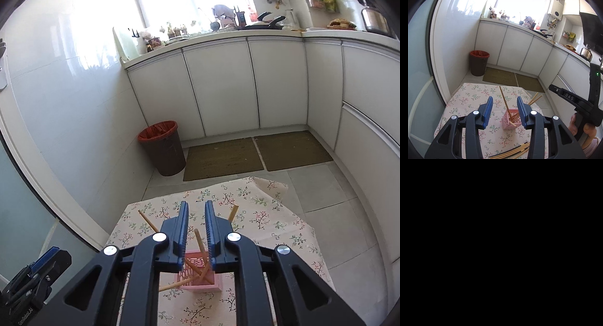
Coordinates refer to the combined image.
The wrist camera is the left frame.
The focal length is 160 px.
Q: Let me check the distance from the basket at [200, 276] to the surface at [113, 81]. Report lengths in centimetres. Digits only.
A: 99.7
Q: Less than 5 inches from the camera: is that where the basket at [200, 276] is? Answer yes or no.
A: No.
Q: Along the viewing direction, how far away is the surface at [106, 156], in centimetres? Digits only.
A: 68.4
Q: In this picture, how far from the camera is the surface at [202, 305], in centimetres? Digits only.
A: 24.3
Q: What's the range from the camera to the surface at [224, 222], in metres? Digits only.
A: 0.095
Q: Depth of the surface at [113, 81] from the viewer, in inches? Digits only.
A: 29.6
